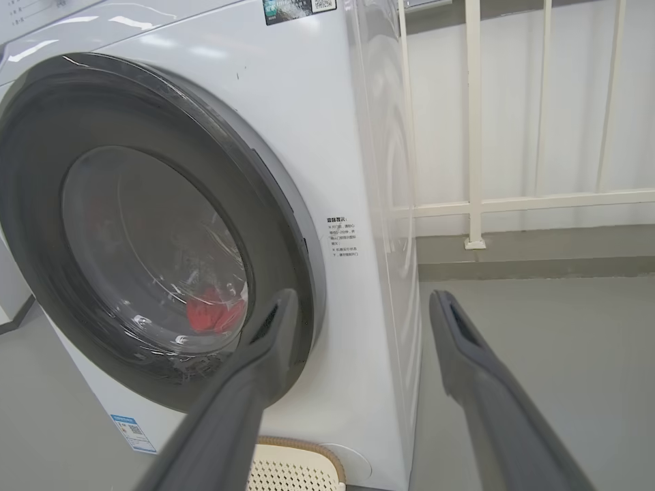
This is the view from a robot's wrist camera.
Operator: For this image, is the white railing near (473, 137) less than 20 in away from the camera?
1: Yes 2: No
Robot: 2
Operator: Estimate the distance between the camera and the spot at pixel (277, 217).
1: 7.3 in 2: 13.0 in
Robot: 2
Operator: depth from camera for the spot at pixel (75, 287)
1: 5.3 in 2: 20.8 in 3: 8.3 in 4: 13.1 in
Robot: 2
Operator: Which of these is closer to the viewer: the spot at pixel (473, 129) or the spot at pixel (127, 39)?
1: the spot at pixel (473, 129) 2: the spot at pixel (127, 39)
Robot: 2
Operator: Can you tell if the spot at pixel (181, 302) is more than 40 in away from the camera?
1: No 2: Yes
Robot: 1
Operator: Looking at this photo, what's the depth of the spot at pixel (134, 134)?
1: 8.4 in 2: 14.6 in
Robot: 2
